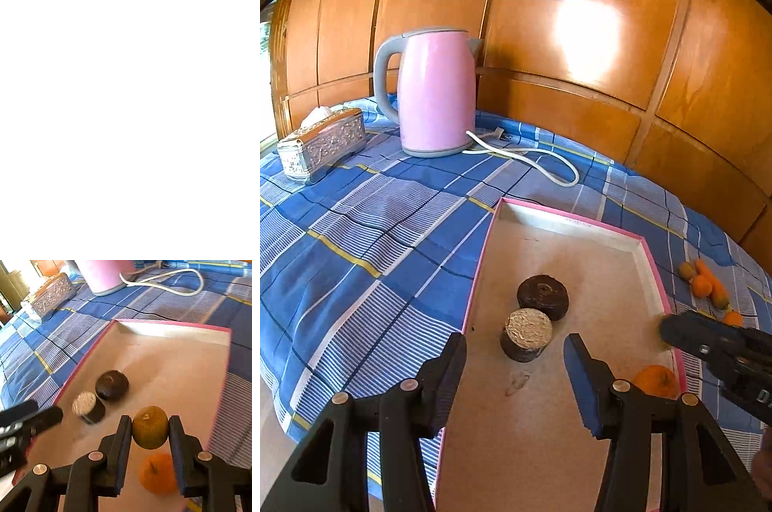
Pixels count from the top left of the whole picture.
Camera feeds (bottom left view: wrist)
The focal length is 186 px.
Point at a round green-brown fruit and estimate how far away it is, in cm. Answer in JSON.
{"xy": [149, 428], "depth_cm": 10.9}
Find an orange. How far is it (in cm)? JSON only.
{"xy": [158, 474], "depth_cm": 13.2}
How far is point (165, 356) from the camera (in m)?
0.255
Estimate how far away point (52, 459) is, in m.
0.195
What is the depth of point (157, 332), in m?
0.278
